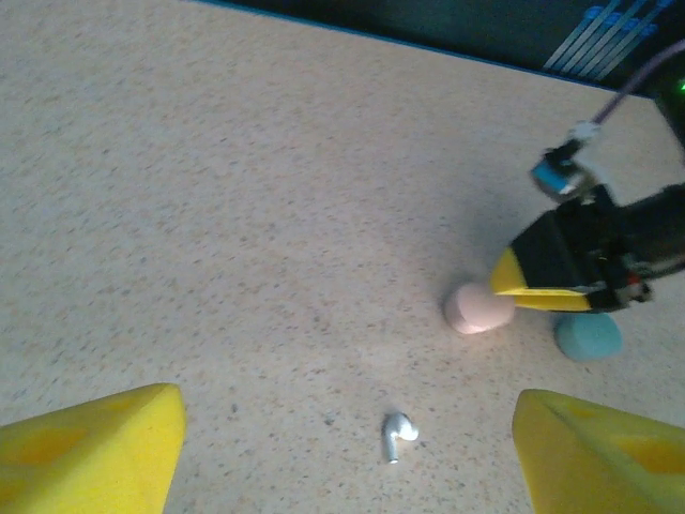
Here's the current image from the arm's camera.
From the camera's point of view, which is nearer: the surface at (46, 222) or the pink case seen at (478, 310)? -> the surface at (46, 222)
how far away is the teal case seen at (588, 336) from the camera in this shot
Measure in metres. -> 0.366 meters
How much more distant from the viewpoint is the surface at (578, 64) than the surface at (121, 241) (metres)? -> 0.339 meters
How much distance separates the camera from the surface at (294, 73) (metres)? -> 0.429 meters
